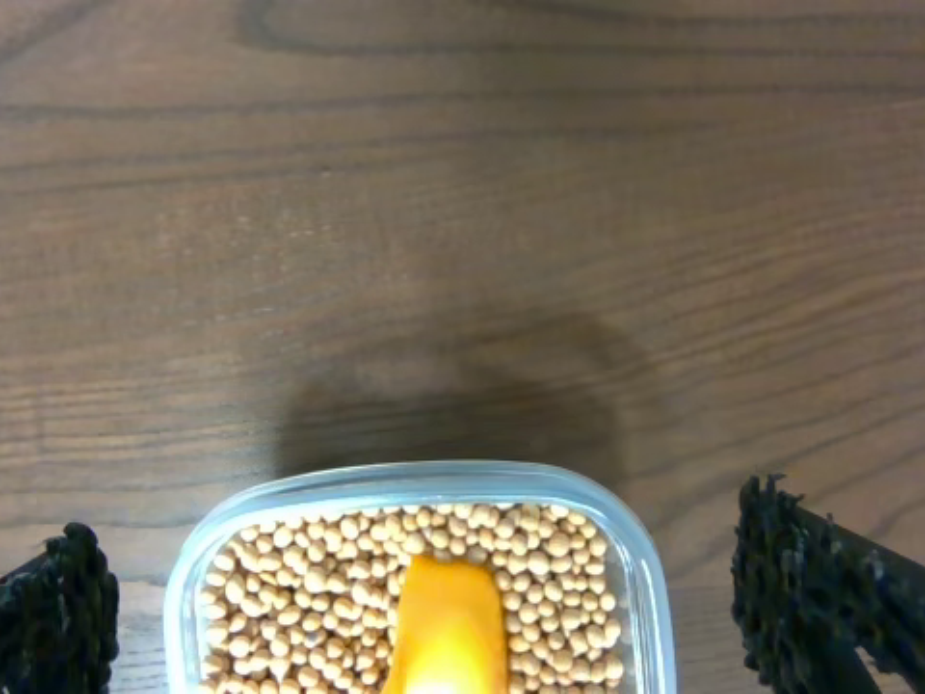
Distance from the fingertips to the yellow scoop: 11 cm.
